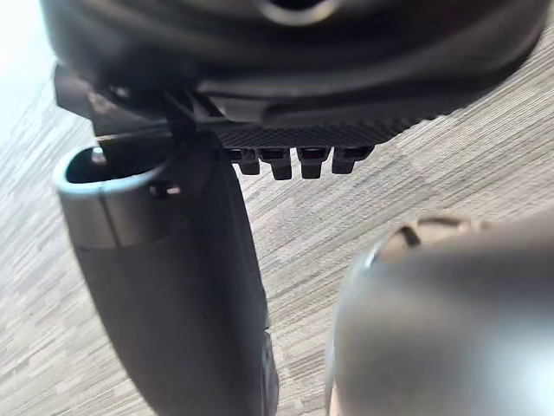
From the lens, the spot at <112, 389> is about 83 centimetres away.
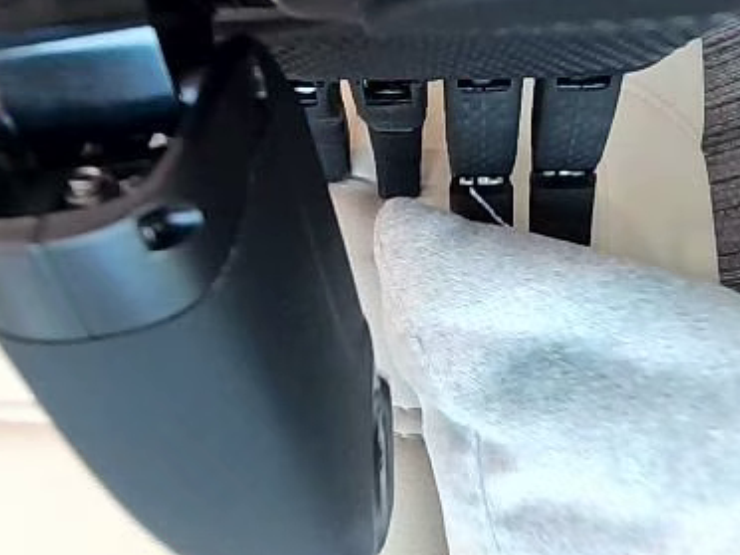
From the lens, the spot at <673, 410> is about 9 centimetres away.
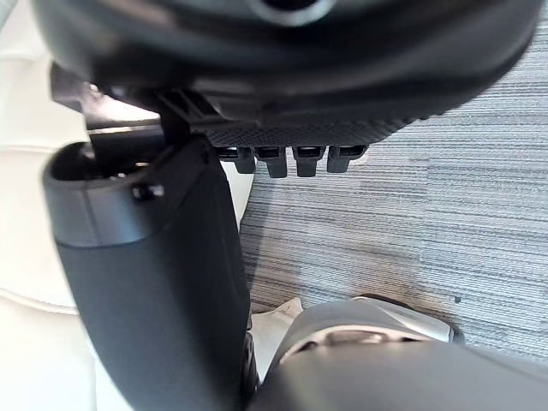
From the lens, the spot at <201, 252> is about 5 centimetres away.
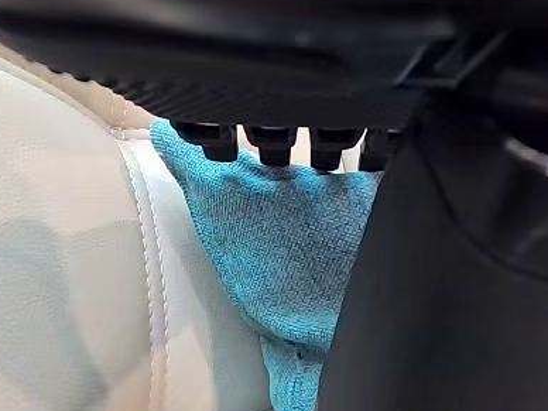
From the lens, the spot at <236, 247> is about 19 centimetres away.
